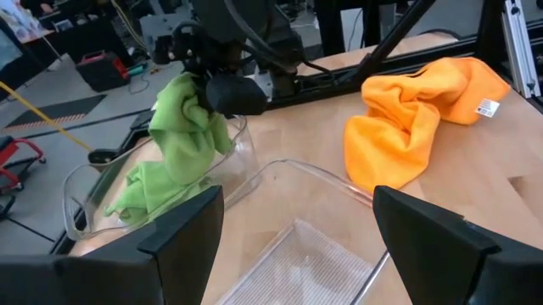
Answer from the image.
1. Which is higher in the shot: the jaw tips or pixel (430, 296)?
The jaw tips
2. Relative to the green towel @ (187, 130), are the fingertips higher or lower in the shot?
Lower
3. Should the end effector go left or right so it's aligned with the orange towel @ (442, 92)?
Right
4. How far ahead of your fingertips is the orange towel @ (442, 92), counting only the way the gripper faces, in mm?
286 millimeters
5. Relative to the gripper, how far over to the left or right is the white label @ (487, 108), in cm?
28.0 centimeters right
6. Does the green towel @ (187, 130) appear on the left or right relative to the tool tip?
Left
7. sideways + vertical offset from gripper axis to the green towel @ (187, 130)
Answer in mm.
120 millimeters left / 34 millimeters down
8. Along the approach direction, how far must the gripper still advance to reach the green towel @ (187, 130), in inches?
9.5 inches
